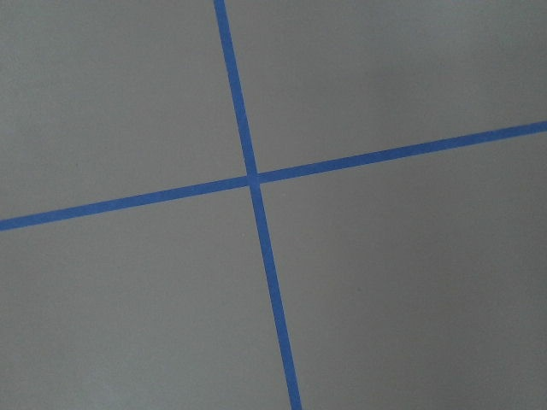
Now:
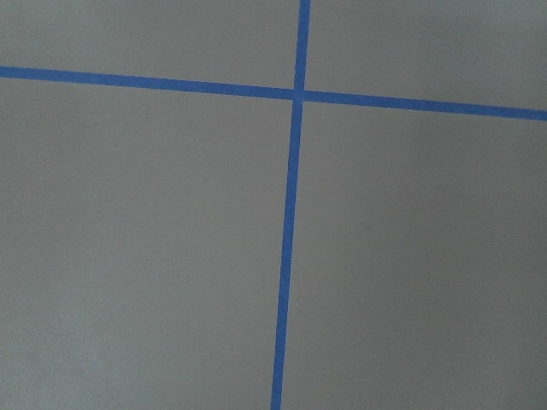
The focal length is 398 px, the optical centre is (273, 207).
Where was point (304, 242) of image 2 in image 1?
[297, 322]
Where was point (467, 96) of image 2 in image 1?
[421, 135]
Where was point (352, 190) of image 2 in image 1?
[332, 258]
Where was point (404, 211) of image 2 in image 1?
[390, 265]
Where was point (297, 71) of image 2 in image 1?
[246, 157]
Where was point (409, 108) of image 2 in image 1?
[366, 163]
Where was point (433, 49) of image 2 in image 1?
[374, 99]
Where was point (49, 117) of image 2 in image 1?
[19, 264]
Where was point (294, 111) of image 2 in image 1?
[253, 195]
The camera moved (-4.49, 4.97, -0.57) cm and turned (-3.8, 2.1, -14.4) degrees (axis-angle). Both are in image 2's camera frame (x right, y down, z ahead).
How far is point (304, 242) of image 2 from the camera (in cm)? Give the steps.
Same point in image 1: (297, 322)
Lens distortion: small
With the camera's turn undone = (297, 322) rotated by (3.8, -2.1, 14.4) degrees = (257, 295)
Parallax in y = 295 − 242 = 53 px
Pixels from centre = 295 − 207 = 88 px
Depth = (focal length × move down − pixels from centre × move ahead) / parallax = (398 × 4.97 − 88 × (-0.57)) / 53 = (1978.06 − (-50.16)) / 53 = 2028.22 / 53 = 38.3 cm
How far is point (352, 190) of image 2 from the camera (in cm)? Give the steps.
Same point in image 1: (332, 258)
Lens distortion: small
With the camera's turn undone = (332, 258) rotated by (3.8, -2.1, 14.4) degrees = (306, 243)
Parallax in y = 243 − 190 = 53 px
Pixels from centre = 243 − 207 = 36 px
Depth = (focal length × move down − pixels from centre × move ahead) / parallax = (398 × 4.97 − 36 × (-0.57)) / 53 = (1978.06 − (-20.52)) / 53 = 1998.58 / 53 = 37.7 cm
